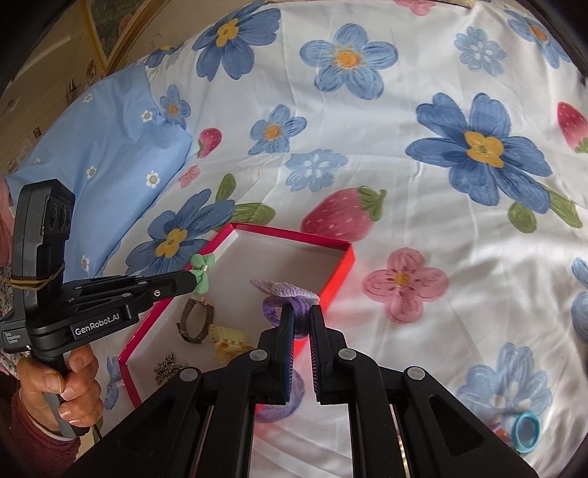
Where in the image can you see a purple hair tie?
[284, 300]

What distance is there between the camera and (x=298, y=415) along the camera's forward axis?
148 mm

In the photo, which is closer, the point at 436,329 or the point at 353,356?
the point at 353,356

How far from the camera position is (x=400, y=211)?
0.254m

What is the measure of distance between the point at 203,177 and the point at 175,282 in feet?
1.408

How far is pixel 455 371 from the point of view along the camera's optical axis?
0.129 meters

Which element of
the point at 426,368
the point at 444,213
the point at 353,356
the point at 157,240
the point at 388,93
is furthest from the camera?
the point at 157,240

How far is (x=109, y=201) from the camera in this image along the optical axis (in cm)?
46.6

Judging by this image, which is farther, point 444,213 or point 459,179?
point 459,179

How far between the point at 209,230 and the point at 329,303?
0.262 m

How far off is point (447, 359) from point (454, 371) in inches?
0.52

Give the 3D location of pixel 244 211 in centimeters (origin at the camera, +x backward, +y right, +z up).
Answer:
(-38.4, -9.4, 6.9)

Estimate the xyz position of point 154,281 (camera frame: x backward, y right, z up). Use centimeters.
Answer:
(-15.1, -11.3, -2.4)

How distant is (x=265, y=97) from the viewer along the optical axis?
0.420 meters

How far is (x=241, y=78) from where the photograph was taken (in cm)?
40.0

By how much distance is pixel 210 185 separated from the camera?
0.477 meters

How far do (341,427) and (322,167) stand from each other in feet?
1.203

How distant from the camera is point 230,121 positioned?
0.501 metres
